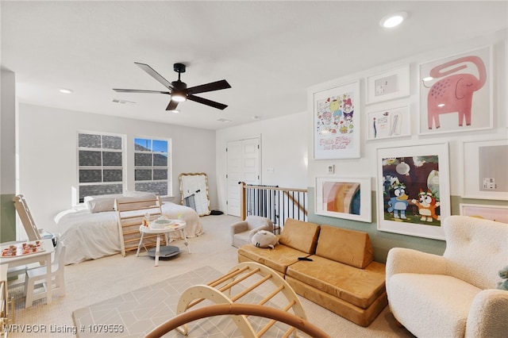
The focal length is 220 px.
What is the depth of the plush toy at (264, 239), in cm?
309.1
